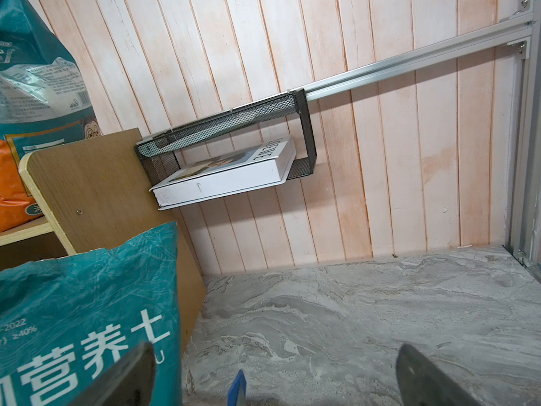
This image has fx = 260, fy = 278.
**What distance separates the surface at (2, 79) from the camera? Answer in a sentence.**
The range from the camera to the surface at (2, 79) is 11.7 inches.

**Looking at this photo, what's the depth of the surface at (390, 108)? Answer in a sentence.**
The distance between the lens and the surface at (390, 108) is 19.9 inches.

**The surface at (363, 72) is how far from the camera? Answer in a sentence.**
The surface at (363, 72) appears at a camera distance of 18.6 inches.

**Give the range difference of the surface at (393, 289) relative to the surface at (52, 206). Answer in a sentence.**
Seen from the camera, the surface at (393, 289) lies further off than the surface at (52, 206) by about 7.1 inches.

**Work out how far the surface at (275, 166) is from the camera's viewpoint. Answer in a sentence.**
The surface at (275, 166) appears at a camera distance of 17.1 inches.

